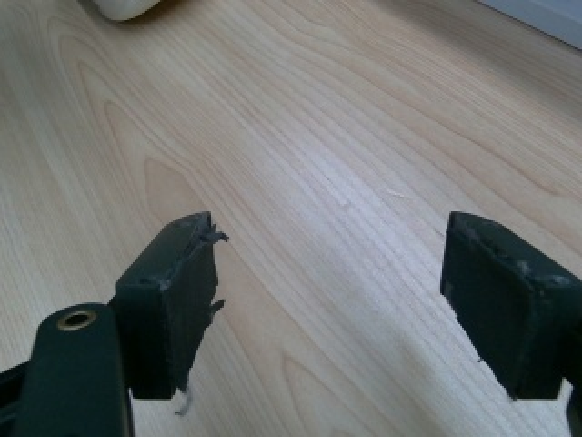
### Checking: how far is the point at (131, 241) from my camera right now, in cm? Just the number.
19.1

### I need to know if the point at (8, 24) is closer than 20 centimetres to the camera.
No

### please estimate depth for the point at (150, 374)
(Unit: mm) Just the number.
67

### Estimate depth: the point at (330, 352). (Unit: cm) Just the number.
15.0

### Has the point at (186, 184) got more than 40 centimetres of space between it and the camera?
No

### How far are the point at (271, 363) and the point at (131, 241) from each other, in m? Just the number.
0.091

